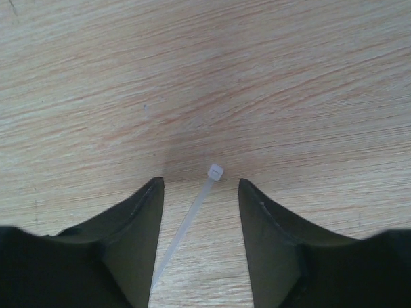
What is the depth value of the spot at pixel (341, 147)? No need to be exact. Answer: 0.15m
What's the camera depth reading for the spot at pixel (372, 29)? No need to be exact. Answer: 0.14m
I'd like the distance from the camera to the spot at pixel (287, 236). No need to be exact. Answer: 0.07m
How much distance lies between the spot at pixel (145, 66) and the spot at pixel (372, 29), point to point? No need to be exact. Answer: 0.12m
How far is the spot at pixel (287, 236) to the spot at pixel (145, 9)? No need to be exact. Answer: 0.14m
